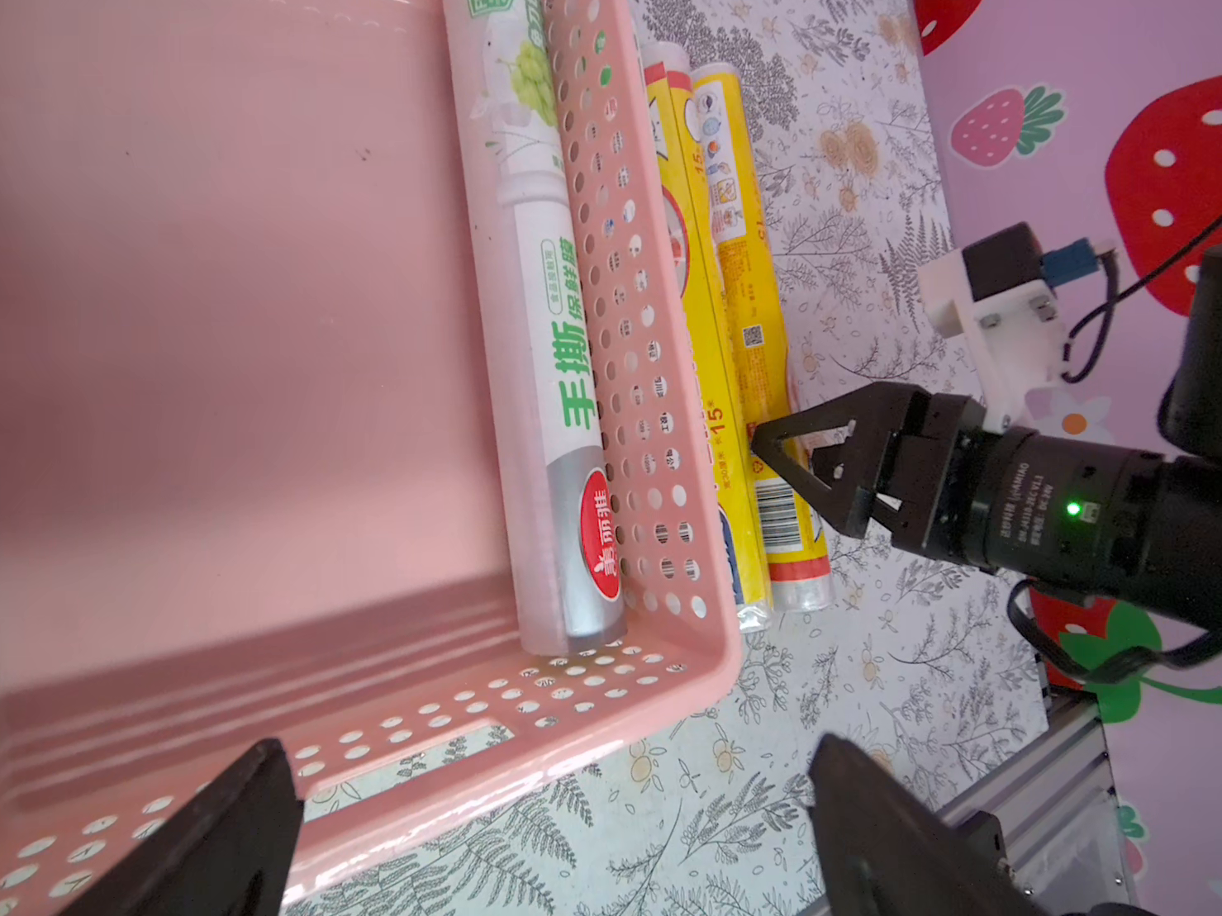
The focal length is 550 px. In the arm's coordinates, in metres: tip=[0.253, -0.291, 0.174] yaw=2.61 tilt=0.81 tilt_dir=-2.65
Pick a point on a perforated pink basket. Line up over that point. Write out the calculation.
Perforated pink basket: at (148, 519)
Going straight down, the gripper lands at: (380, 637)
Error right in the picture ≈ -0.086 m
Error up in the picture ≈ 0.043 m
Picture right, in the arm's axes = (cos(yaw), sin(yaw)) = (cos(2.61), sin(2.61)) = (-0.862, 0.507)
Picture up, in the arm's axes = (-sin(yaw), cos(yaw)) = (-0.507, -0.862)
Move = error right × picture right + error up × picture up = -0.086 × (-0.862, 0.507) + 0.043 × (-0.507, -0.862) = (0.052, -0.081) m
New position = tip + move = (0.253, -0.291) + (0.052, -0.081) = (0.305, -0.372) m
Length of the move = √(0.052² + (-0.081)²) = 0.096 m
Already lined up (within 0.02 m)? 0.096 ≥ 0.02, so no
